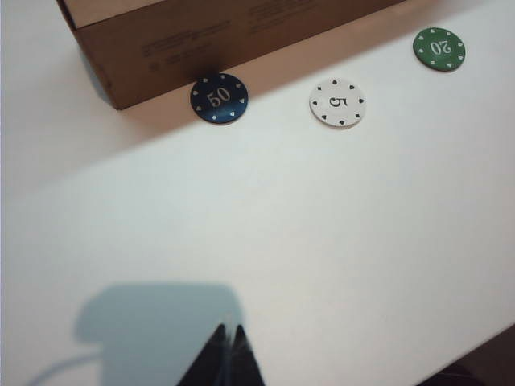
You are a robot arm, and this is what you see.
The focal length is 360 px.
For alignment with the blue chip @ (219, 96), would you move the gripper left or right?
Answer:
The blue chip @ (219, 96)? left.
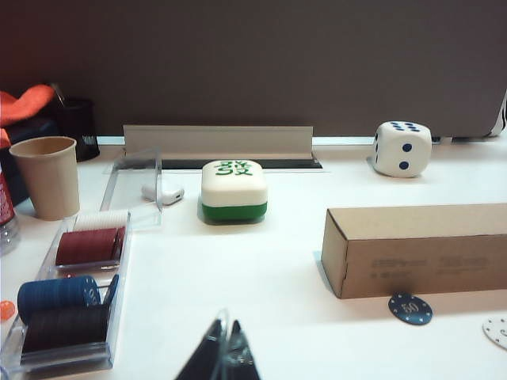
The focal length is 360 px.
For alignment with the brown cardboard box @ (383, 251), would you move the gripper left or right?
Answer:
The brown cardboard box @ (383, 251)? right.
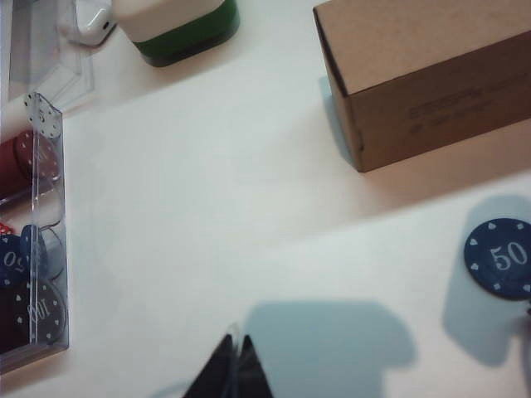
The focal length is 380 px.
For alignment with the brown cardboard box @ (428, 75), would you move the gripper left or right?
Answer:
The brown cardboard box @ (428, 75)? right.
